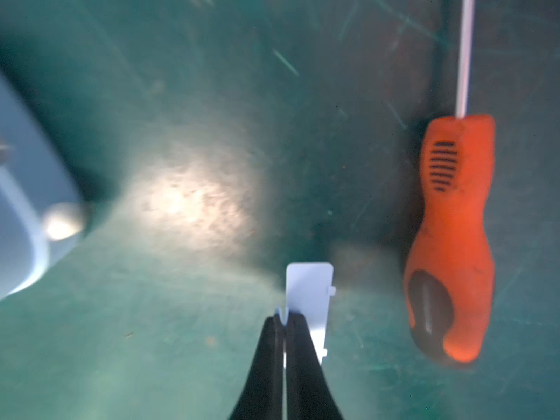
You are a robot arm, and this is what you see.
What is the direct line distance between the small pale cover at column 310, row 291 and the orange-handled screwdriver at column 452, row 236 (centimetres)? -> Approx. 5.3 centimetres.
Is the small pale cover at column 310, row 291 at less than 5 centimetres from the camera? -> No.
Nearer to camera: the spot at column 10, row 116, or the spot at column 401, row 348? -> The spot at column 10, row 116.
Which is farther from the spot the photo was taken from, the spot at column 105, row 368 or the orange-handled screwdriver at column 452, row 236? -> The spot at column 105, row 368.
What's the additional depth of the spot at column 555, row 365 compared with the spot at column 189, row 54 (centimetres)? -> Approx. 5.1 centimetres.
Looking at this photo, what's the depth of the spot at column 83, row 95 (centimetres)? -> Approx. 7.8 centimetres.
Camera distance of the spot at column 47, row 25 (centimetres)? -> Approx. 7.0 centimetres.
